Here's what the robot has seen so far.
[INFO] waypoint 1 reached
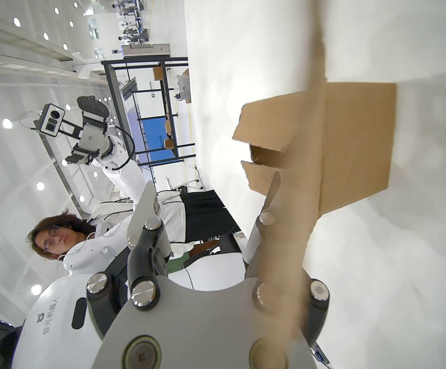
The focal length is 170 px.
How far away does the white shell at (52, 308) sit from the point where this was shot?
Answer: approx. 0.350 m
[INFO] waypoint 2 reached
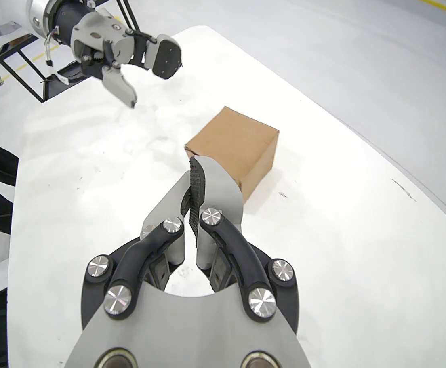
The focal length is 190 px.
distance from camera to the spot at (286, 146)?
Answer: approx. 0.315 m
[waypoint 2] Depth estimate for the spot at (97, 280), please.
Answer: approx. 0.065 m
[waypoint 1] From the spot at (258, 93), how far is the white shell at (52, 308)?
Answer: approx. 0.595 m
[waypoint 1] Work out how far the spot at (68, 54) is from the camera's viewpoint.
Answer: approx. 4.367 m
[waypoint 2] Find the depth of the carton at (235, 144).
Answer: approx. 0.232 m
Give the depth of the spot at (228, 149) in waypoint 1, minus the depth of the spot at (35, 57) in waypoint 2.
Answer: -1.698 m
